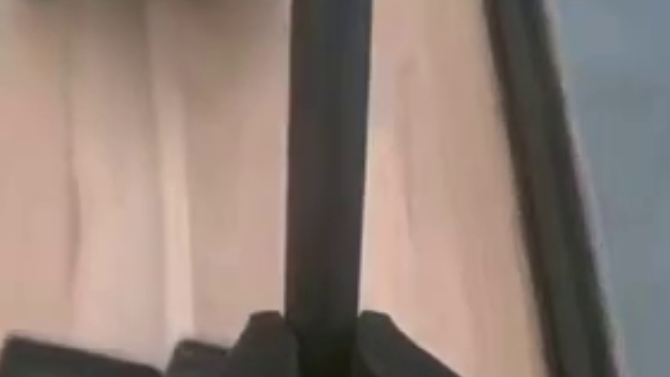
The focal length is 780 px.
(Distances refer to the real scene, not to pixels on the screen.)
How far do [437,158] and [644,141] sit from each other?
3.703ft

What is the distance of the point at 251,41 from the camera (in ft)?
1.11

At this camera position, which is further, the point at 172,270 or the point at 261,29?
the point at 261,29

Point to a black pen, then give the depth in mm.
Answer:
[325, 101], 95 mm

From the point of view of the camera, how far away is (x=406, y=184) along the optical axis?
33.6cm

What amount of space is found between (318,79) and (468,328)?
24.4cm

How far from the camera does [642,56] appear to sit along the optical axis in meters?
1.43

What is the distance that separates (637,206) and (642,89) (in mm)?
215

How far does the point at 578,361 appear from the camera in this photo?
0.32 metres

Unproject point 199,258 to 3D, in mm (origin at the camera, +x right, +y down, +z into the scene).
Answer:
(-53, 27, 299)

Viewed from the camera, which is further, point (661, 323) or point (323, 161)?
point (661, 323)

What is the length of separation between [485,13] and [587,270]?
12.7cm

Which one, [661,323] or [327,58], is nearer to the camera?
[327,58]

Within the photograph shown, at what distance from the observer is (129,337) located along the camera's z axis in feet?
0.92

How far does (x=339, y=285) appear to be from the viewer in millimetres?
100

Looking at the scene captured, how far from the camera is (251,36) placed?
0.34m

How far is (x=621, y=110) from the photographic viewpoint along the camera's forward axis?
1380 mm

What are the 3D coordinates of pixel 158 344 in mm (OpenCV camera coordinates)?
(-66, 58, 283)
